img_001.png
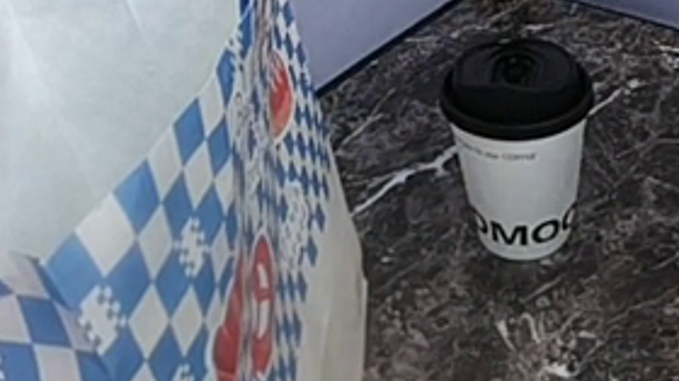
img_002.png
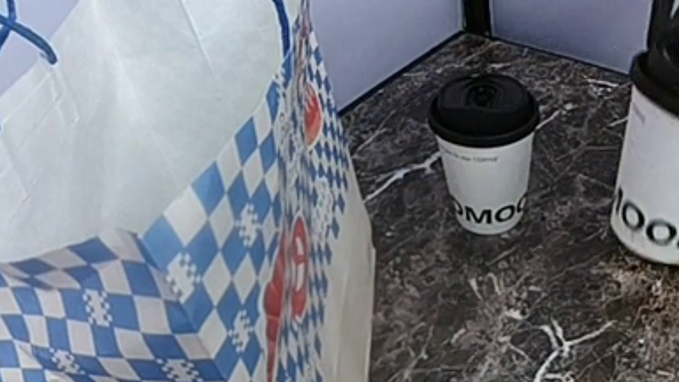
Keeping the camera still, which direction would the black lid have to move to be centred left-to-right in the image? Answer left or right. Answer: left
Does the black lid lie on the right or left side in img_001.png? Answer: right
